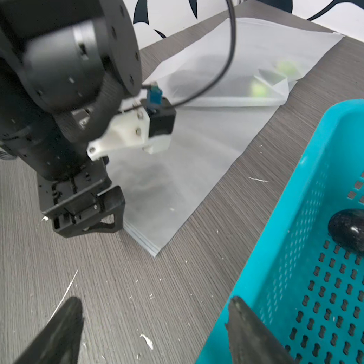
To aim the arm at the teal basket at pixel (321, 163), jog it 12.9 cm to the right and 0.8 cm up.
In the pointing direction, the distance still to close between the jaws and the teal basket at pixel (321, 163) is 11.2 cm.
